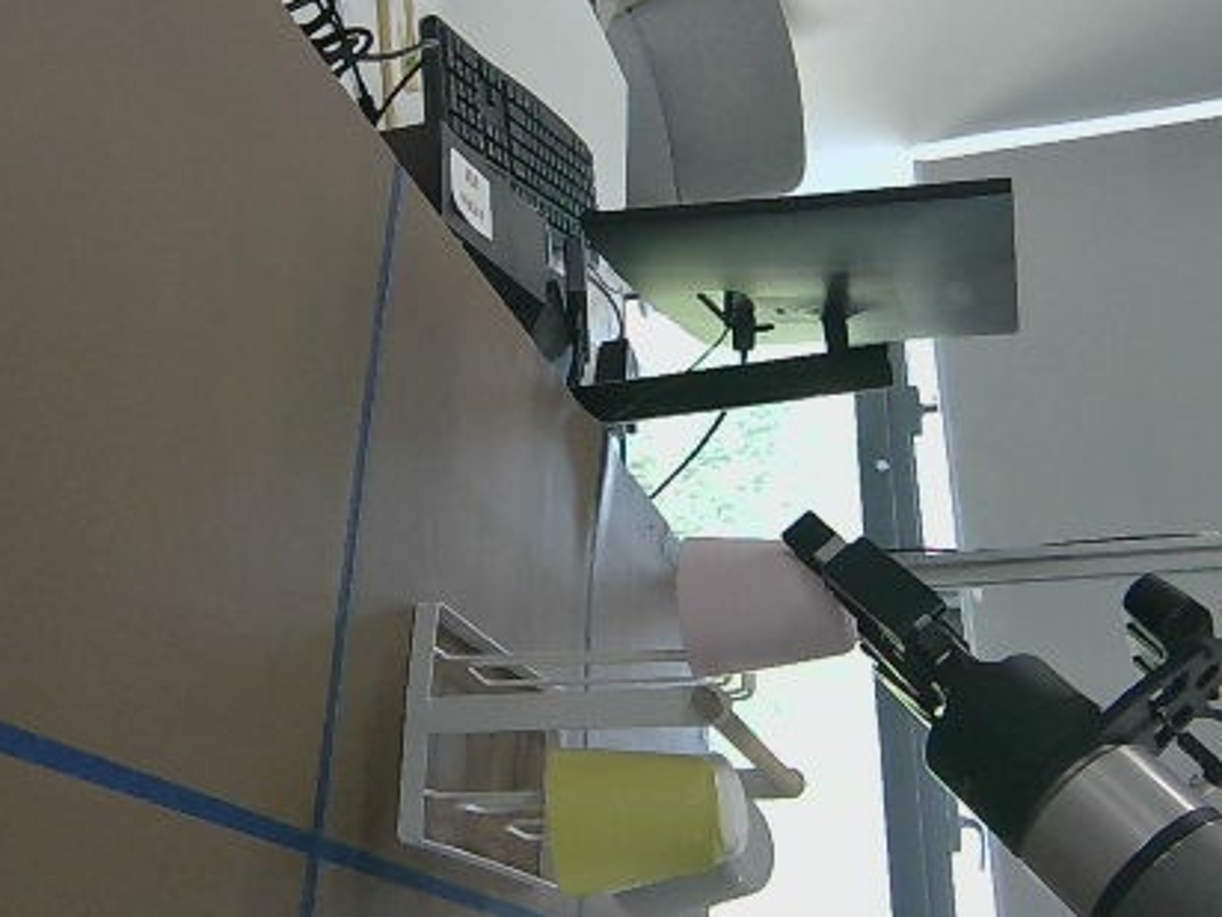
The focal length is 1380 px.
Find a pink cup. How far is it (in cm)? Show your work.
Pixel: (754, 603)
Edge pixels: (681, 609), (828, 593)
Size in pixels = √((828 - 681)² + (609 - 593)²) = 148 px
Physical size ≈ 8.4 cm
Depth = focal length × physical size / size in pixels = 1380 × 8.4 / 148 = 78.3 cm
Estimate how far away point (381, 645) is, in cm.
74.3
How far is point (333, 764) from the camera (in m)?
0.679
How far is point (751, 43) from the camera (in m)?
2.442
